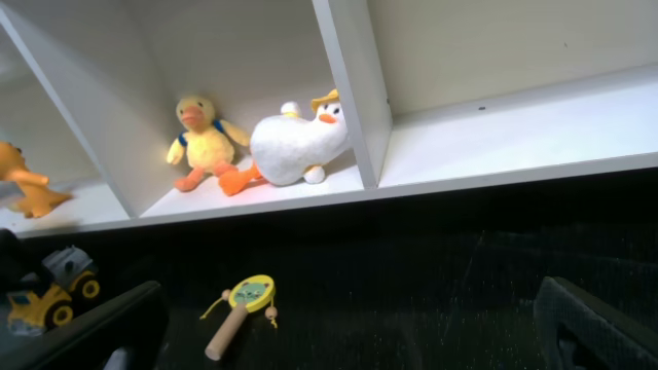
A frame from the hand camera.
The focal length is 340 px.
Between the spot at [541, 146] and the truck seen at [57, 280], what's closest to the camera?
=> The spot at [541, 146].
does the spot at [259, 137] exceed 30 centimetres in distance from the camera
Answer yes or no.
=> Yes.
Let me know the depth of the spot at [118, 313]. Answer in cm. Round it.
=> 8 centimetres.
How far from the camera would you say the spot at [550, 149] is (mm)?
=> 288 millimetres.
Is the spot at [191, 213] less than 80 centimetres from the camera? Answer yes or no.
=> Yes.
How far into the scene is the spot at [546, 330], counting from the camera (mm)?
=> 85 millimetres.
